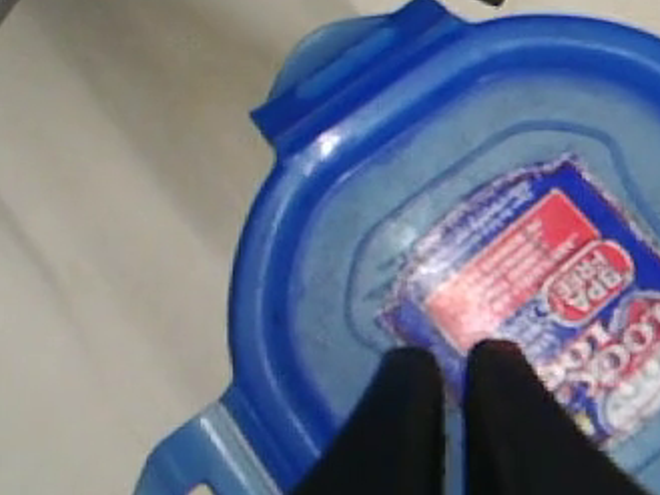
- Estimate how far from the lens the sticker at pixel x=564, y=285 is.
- 12.9 cm
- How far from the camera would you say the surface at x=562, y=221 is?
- 13.1 cm
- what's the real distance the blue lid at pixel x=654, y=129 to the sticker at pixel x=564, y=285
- 2.5 cm
